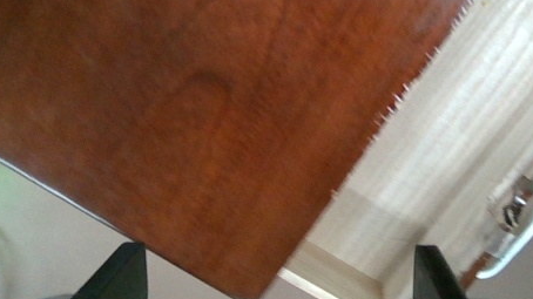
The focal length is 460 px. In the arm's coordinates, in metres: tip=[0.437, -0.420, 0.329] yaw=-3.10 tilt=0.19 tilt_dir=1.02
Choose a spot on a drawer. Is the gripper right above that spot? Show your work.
Drawer: at (494, 115)
Spot straight below the gripper: (313, 146)
Error right in the image ≈ 0.136 m
Error up in the image ≈ -0.004 m
Image right, in the arm's axes = (cos(yaw), sin(yaw)) = (cos(-3.10), sin(-3.10)) = (-0.999, -0.042)
Image up, in the arm's axes = (-sin(yaw), cos(yaw)) = (0.042, -0.999)
Move = error right · image right + error up · image up = 0.136 · (-0.999, -0.042) + (-0.004) · (0.042, -0.999) = (-0.136, -0.002) m
Goal = tip + move = (0.437, -0.420) + (-0.136, -0.002) = (0.301, -0.422) m
Distance to move = √((-0.136)² + (-0.002)²) = 0.136 m
Lined up (within 0.02 m)? 0.136 ≥ 0.02, so no
